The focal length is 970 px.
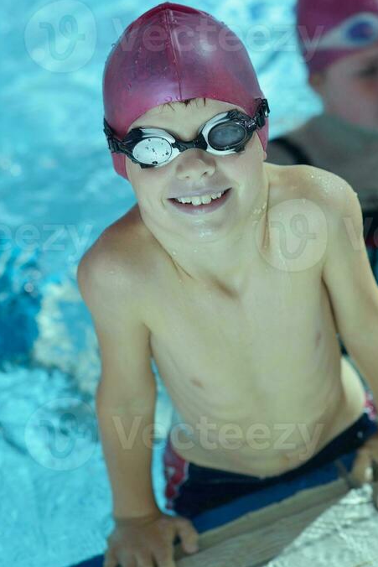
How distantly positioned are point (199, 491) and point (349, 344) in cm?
76

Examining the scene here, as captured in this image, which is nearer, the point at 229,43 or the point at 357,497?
the point at 229,43

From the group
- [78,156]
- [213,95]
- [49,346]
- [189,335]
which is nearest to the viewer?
[213,95]

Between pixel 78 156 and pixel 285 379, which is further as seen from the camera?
pixel 78 156

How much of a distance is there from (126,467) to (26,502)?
3.29 feet

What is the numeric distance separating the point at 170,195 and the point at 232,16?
16.2 feet

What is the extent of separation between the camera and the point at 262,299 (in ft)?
8.96

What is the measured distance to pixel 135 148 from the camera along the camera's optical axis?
2375mm

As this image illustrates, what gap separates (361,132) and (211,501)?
2.07m

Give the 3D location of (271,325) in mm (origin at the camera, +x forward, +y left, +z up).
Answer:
(2778, -238, -121)

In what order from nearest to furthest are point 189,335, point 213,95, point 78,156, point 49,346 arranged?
point 213,95 → point 189,335 → point 49,346 → point 78,156

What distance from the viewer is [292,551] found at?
2.81 m

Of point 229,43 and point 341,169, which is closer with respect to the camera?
point 229,43

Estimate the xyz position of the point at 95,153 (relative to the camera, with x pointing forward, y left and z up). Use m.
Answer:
(5.88, 0.56, 0.79)

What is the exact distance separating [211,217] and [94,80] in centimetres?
439

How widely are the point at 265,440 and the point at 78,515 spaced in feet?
3.45

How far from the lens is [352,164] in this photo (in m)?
4.52

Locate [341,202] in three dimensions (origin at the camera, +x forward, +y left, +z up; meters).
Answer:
(2.65, -0.42, 0.22)

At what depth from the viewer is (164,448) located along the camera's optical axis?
362 cm

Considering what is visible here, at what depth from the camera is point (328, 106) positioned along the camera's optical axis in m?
4.61

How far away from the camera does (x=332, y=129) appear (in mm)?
4575

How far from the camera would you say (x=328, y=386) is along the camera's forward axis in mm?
3047

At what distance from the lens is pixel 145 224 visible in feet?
8.70
